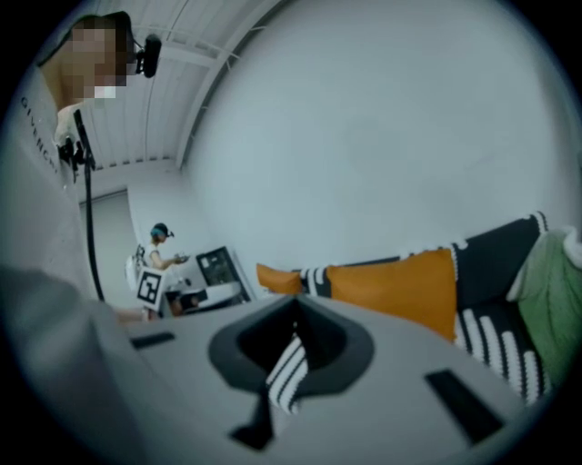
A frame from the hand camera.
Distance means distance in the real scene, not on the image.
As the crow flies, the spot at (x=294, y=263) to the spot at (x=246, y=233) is 23 in.
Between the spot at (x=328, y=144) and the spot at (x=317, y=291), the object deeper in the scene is the spot at (x=317, y=291).
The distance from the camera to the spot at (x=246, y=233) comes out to 50 in.
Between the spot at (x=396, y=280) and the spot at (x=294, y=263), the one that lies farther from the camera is the spot at (x=294, y=263).
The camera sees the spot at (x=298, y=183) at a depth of 31 in.
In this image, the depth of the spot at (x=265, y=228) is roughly 43 in.
